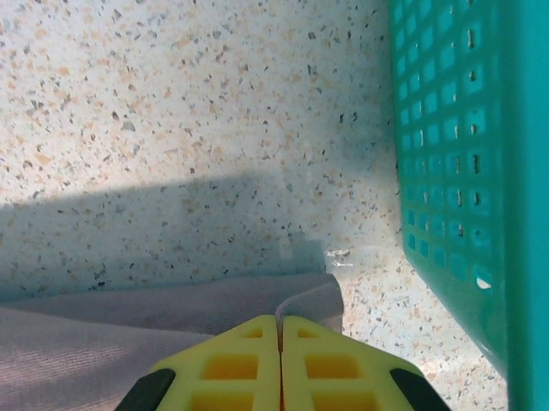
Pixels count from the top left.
I'm checking: pixel x=246, y=166 further than 7 centimeters from the camera? Answer yes or no.
yes

Find the depth of pixel x=74, y=44. [cm] Reply in plain English.
Judging by eye, pixel x=74, y=44 is 13.5 centimeters from the camera.

how far is it pixel x=75, y=371 to pixel x=190, y=251
[cm] Reply in plain English.
In the real scene, pixel x=75, y=371 and pixel x=190, y=251 are separated by 6.2 centimeters, point to point.

Please report the distance between the lens and pixel x=123, y=366. [cm] Reply in plain English.
Pixel x=123, y=366 lies at roughly 10.0 centimeters from the camera.

What is the distance between the camera and pixel x=190, y=251 in cm? Reply in plain English.
The estimated depth of pixel x=190, y=251 from the camera is 14.9 centimeters.

Camera distance of pixel x=201, y=196 in cm? Reply in plain English.
In camera coordinates, pixel x=201, y=196 has a depth of 14.8 centimeters.

